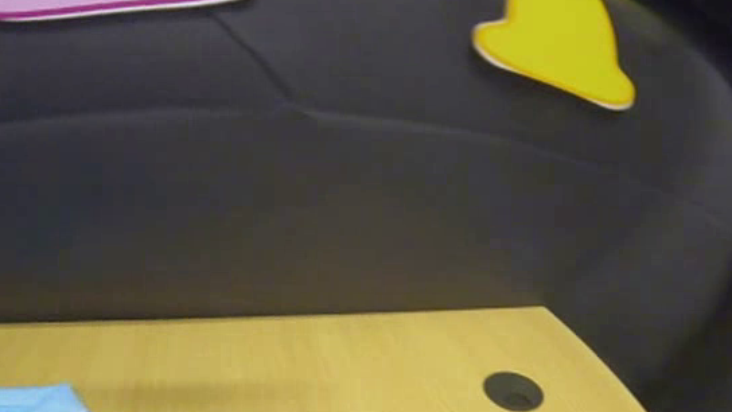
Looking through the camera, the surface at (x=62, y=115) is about 231 millimetres away.
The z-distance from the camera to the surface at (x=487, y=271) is 467 millimetres.
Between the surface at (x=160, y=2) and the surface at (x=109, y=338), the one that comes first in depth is the surface at (x=160, y=2).
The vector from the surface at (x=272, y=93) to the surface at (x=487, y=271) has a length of 311 millimetres.
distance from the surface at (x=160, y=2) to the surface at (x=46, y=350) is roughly 340 millimetres
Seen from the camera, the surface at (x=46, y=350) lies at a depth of 277 millimetres.
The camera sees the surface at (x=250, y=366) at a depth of 323 millimetres.
